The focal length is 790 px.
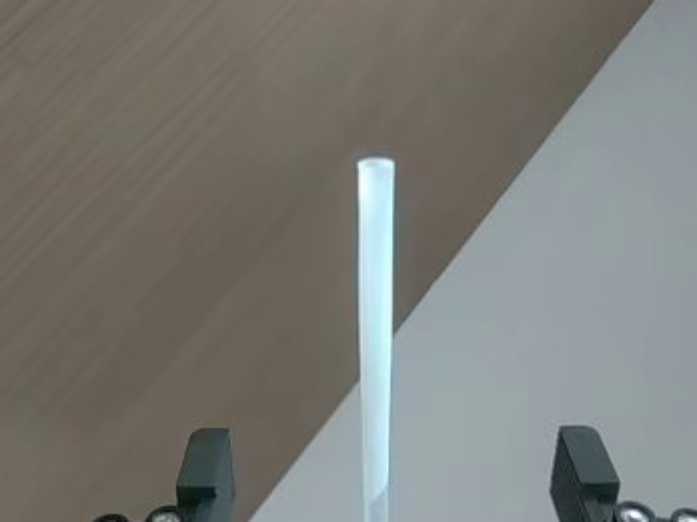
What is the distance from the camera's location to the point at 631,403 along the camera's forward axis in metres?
0.717

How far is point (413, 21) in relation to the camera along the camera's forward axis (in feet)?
1.726

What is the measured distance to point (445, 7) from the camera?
1.795 feet

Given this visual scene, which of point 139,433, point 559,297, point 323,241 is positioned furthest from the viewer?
point 559,297

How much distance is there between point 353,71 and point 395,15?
45 mm

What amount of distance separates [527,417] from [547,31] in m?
0.354

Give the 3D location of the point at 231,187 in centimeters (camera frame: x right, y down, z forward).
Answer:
(-6.7, -4.2, 45.8)

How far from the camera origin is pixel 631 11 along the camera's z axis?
0.842 m

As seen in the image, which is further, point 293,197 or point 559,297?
point 559,297

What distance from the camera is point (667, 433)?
2.281 ft

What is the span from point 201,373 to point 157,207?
0.160 metres

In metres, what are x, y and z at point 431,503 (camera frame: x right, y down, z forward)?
(0.079, 0.229, 0.735)

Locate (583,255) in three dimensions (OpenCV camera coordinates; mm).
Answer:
(235, -6, 783)

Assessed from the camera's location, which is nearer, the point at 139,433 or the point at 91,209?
the point at 91,209

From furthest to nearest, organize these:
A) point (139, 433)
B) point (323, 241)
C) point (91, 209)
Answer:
1. point (323, 241)
2. point (139, 433)
3. point (91, 209)

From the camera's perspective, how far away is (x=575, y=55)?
30.86 inches

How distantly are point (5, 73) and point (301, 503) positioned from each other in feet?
1.810

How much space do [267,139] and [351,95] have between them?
7.8 centimetres

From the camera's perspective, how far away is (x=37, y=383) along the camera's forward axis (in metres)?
0.407

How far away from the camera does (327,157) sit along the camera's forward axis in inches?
20.67

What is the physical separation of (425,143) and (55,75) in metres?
0.356

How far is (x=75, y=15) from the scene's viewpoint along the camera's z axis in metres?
0.319
